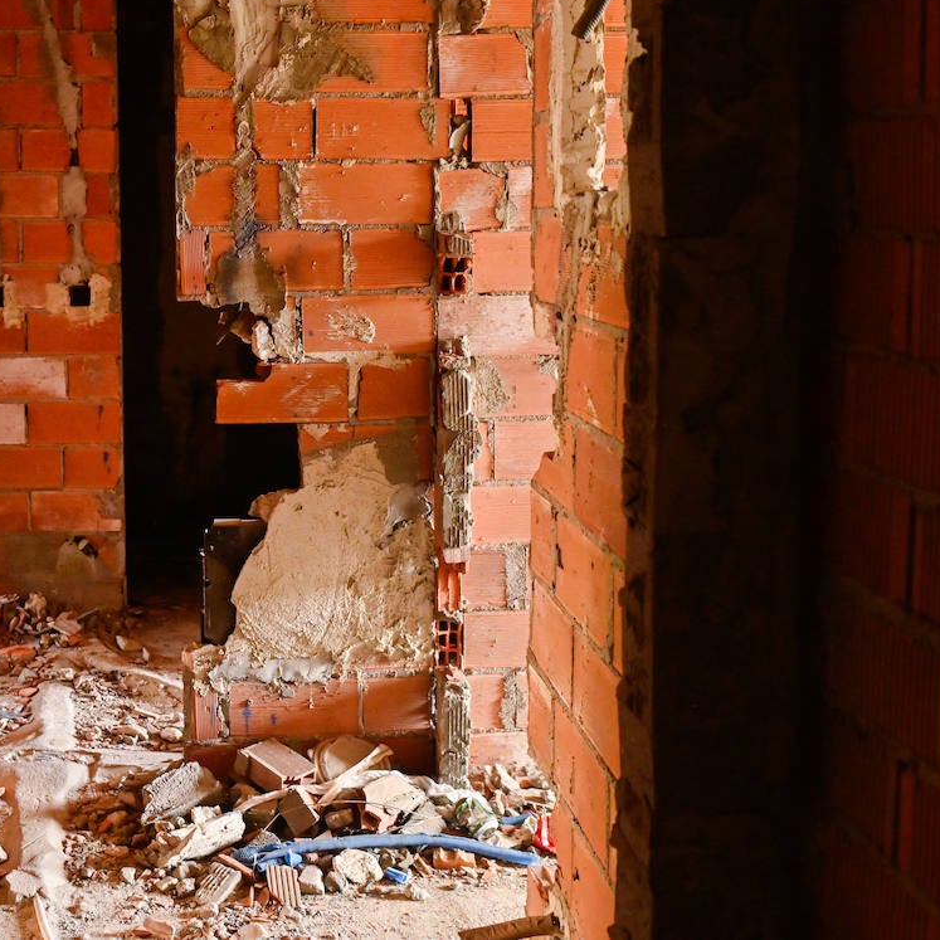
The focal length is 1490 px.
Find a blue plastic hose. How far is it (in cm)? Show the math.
Position in the image: (378, 839)
Edges: (235, 853), (536, 853)
Size in the image = 536 − 235 = 301 px
Physical size ≈ 72.0 cm
Depth = focal length × physical size / size in the image = 1490 × 72.0 / 301 = 356.4 cm
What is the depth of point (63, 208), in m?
5.315
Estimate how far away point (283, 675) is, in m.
3.910
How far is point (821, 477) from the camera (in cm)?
204.4
